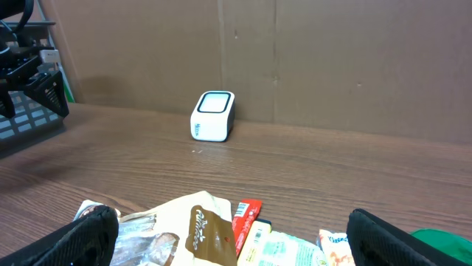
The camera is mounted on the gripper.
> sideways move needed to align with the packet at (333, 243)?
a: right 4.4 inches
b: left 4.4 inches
a
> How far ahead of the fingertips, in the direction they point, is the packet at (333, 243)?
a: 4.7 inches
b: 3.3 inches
a
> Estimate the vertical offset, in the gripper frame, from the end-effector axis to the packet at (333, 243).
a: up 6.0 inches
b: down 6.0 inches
b
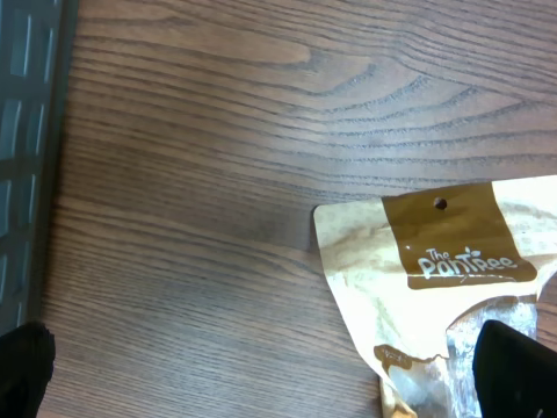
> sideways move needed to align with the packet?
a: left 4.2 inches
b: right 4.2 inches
b
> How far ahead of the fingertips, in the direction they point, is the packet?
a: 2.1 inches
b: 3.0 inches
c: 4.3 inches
c
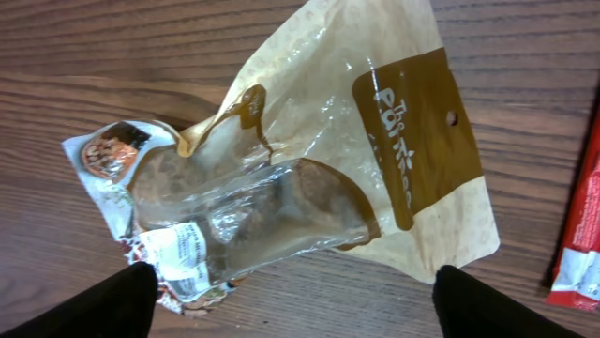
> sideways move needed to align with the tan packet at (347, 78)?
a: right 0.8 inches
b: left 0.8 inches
a
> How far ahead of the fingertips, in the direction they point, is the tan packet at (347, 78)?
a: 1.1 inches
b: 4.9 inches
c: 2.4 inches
c
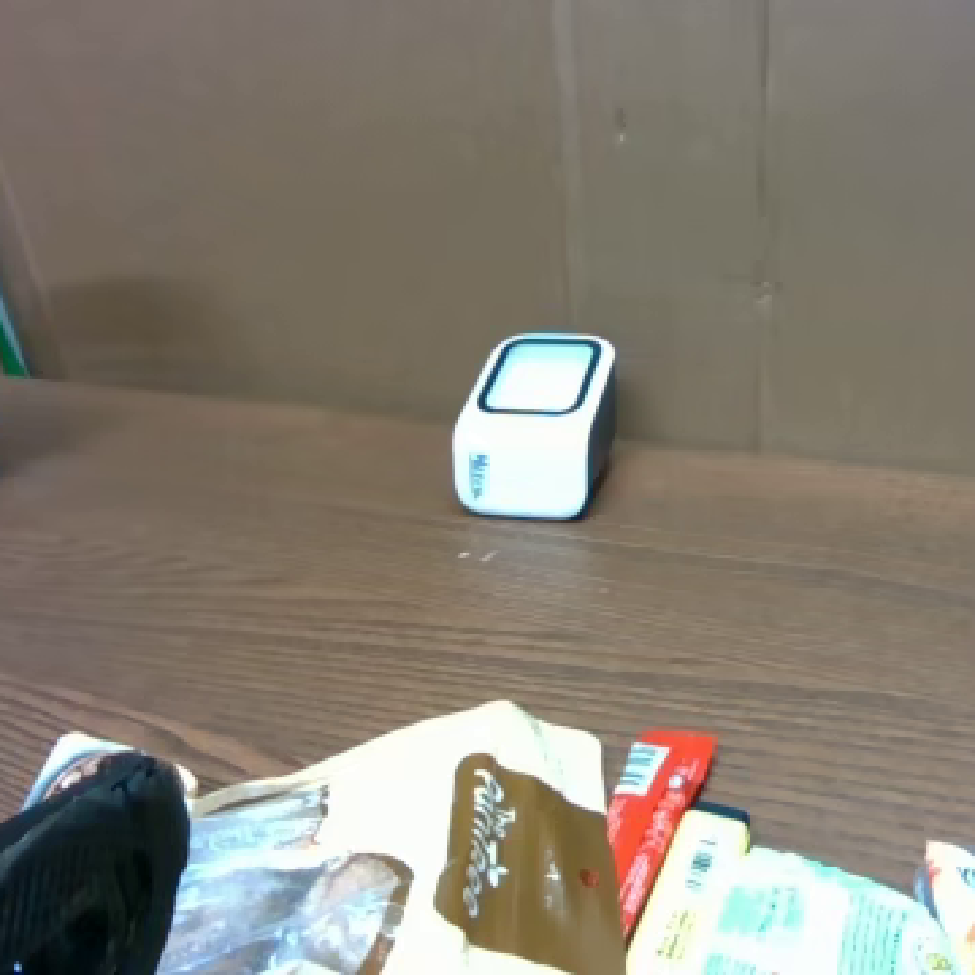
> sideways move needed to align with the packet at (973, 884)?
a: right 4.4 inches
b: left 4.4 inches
a
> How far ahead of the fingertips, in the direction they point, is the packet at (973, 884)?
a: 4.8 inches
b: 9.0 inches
a
